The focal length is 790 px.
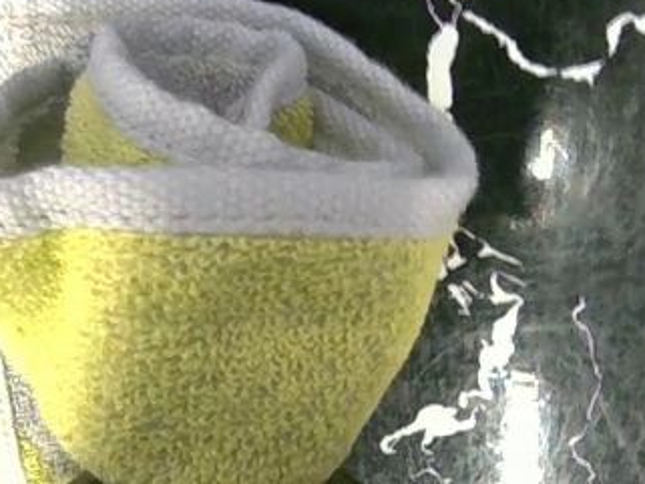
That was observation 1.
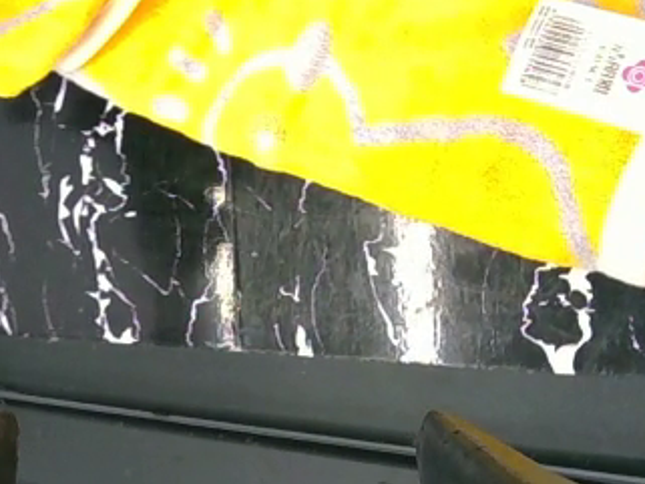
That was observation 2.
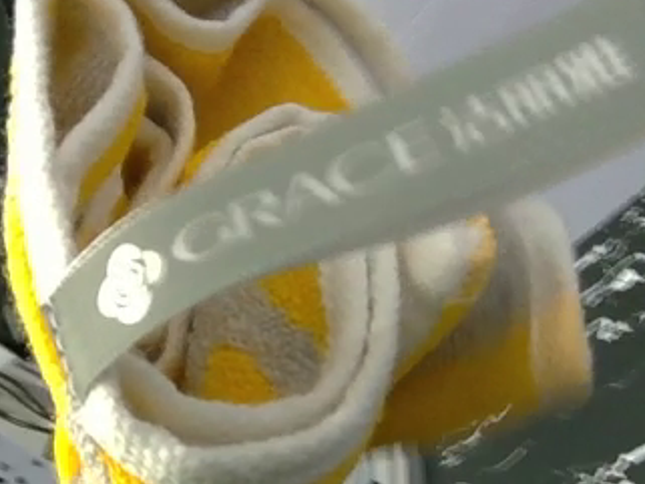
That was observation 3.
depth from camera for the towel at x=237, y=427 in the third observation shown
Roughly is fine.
around 3 inches
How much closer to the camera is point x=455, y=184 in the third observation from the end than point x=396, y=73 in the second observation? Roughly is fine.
8 inches
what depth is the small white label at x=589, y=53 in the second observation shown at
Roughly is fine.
around 10 inches
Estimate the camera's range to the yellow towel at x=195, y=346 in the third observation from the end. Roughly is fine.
around 4 inches
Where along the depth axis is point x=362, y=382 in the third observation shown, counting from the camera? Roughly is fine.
around 3 inches
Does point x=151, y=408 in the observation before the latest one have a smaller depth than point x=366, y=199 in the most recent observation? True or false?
false
